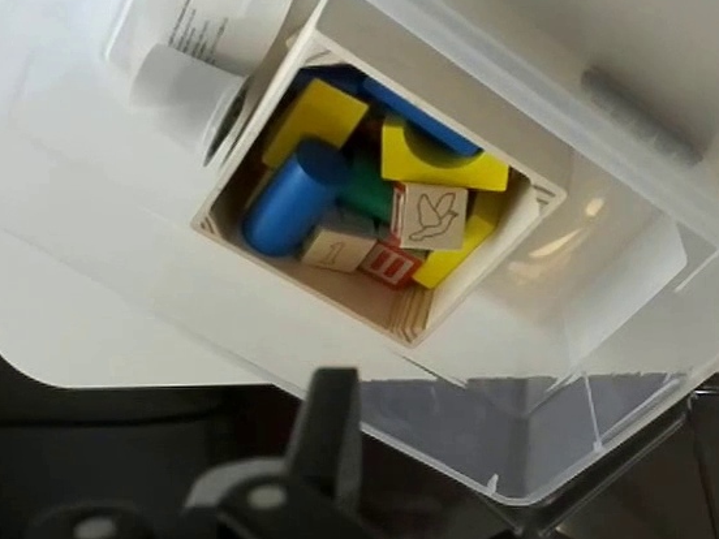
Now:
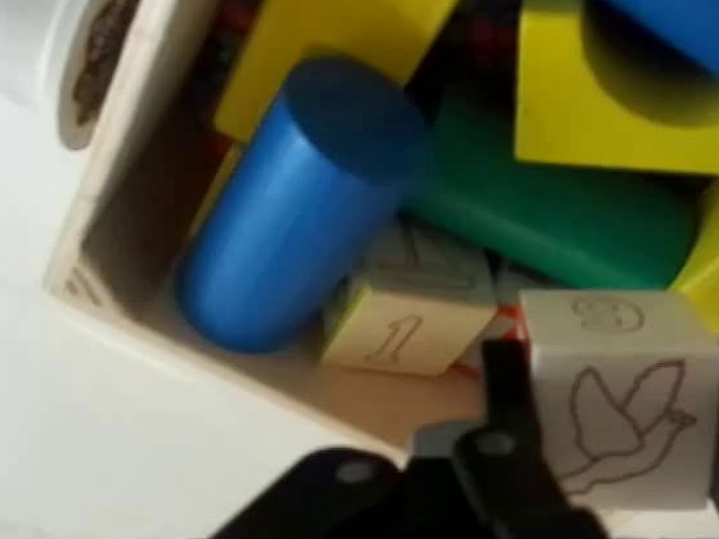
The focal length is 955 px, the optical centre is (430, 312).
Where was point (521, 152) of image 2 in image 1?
[384, 176]
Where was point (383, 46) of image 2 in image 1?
[332, 134]
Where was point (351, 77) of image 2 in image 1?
[320, 146]
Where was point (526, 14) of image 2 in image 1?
[385, 126]
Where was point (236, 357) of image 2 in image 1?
[266, 258]
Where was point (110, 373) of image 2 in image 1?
[204, 265]
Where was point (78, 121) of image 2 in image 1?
[210, 157]
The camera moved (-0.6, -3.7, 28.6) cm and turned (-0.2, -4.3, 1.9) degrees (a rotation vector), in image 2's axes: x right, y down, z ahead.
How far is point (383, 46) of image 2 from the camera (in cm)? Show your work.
In image 1: (332, 134)
Lens distortion: small
With the camera's turn undone = (332, 134) rotated by (0.2, 4.3, -1.9) degrees = (398, 134)
Parallax in y = 134 - 46 = 88 px
Pixels from centre = 134 - 312 = -178 px
Depth = (focal length · move down - pixels from centre · move ahead) / parallax = (955 · (-3.7) - (-178) · 28.6) / 88 = (-3533.5 - (-5090.8)) / 88 = 1557.3 / 88 = 17.7 cm
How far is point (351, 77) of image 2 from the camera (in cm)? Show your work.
In image 1: (320, 146)
Lens distortion: small
With the camera's turn undone = (320, 146) rotated by (0.2, 4.3, -1.9) degrees = (387, 146)
Parallax in y = 146 - 77 = 69 px
Pixels from centre = 146 - 312 = -166 px
Depth = (focal length · move down - pixels from centre · move ahead) / parallax = (955 · (-3.7) - (-166) · 28.6) / 69 = (-3533.5 - (-4747.6)) / 69 = 1214.1 / 69 = 17.6 cm
